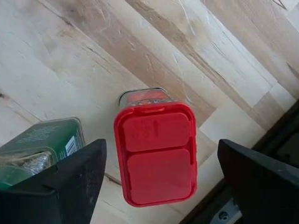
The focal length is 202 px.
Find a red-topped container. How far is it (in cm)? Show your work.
Location: (155, 154)
Opposite edges: (117, 151), (196, 141)
Apparent span = sqrt((196 - 117)**2 + (151 - 141)**2) = 80 px
Physical span ~ 4.7 cm
Distance from the camera = focal length * physical span / apparent span = 202 * 4.7 / 80 = 11.9 cm
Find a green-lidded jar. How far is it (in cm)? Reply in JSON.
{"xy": [35, 152], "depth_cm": 11.7}
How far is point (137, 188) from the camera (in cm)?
12.2
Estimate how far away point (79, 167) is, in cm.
7.2
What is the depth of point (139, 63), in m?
0.185
